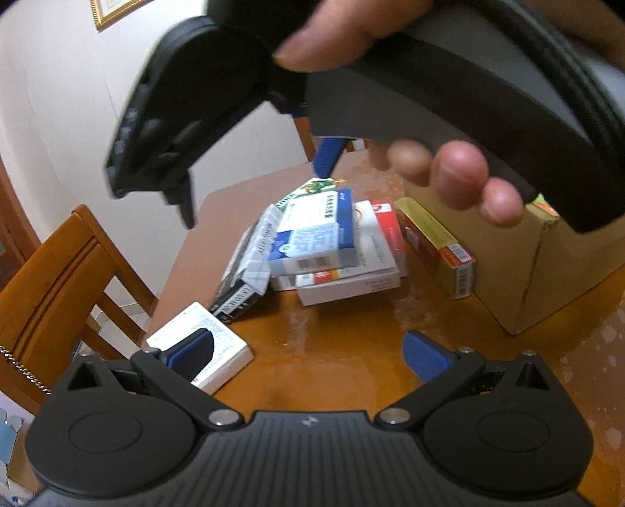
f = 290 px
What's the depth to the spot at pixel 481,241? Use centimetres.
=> 20.3 cm
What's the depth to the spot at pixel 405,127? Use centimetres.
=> 7.5 cm
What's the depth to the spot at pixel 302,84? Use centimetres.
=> 10.2 cm
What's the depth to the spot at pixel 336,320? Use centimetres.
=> 25.9 cm
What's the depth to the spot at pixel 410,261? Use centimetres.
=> 29.5 cm
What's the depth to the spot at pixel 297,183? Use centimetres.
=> 56.0 cm
